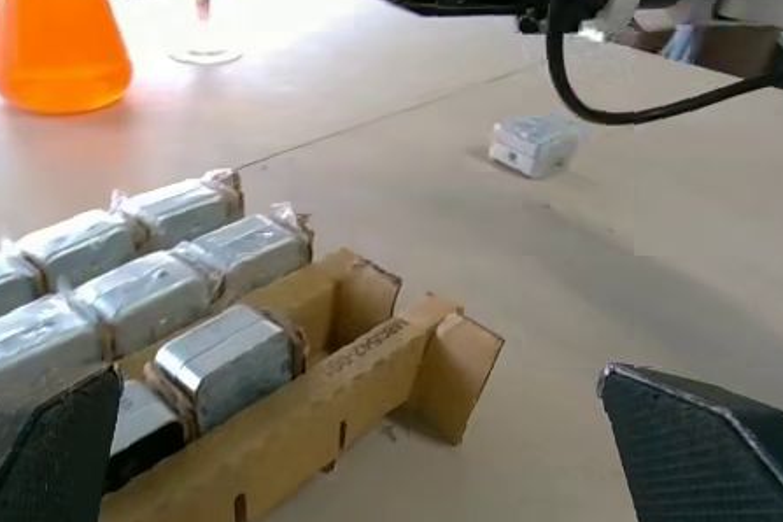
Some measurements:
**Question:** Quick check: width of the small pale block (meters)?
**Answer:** about 0.053 metres

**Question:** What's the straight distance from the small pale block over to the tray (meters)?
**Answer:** about 0.275 metres

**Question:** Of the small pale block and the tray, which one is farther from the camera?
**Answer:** the small pale block

